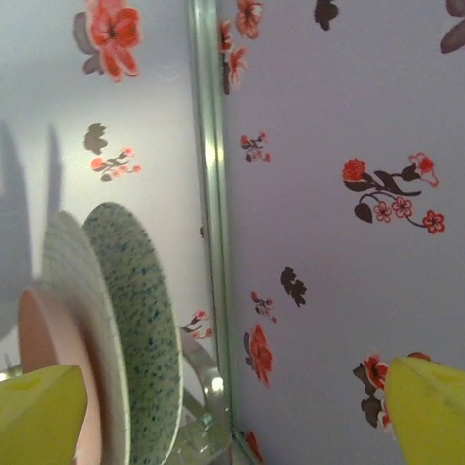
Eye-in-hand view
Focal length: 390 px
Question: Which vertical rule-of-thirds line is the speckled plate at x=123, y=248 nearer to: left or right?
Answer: left

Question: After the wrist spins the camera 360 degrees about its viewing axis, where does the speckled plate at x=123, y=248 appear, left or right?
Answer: left

